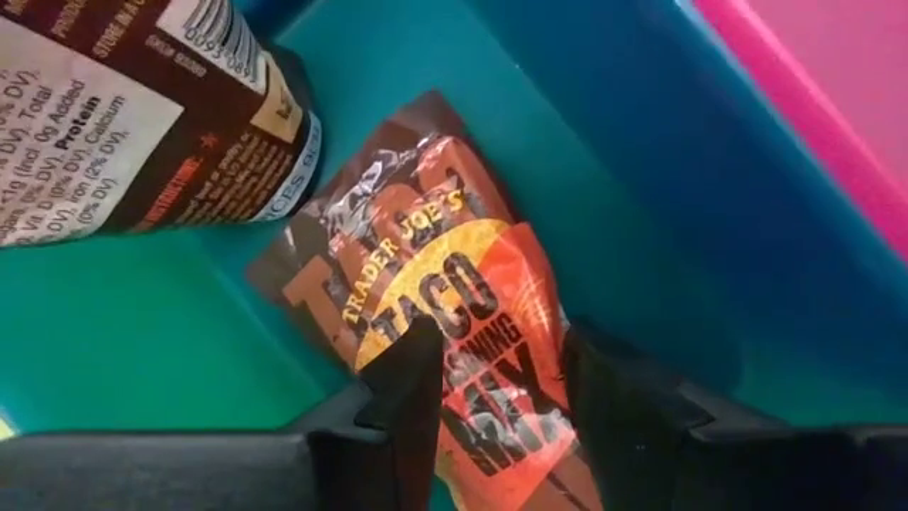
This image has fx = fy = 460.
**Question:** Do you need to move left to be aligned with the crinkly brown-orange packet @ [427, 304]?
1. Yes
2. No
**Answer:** 1

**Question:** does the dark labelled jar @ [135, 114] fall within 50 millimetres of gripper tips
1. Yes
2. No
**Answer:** 2

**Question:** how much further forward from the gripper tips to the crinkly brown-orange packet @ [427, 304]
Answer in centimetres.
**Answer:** 0.5 centimetres

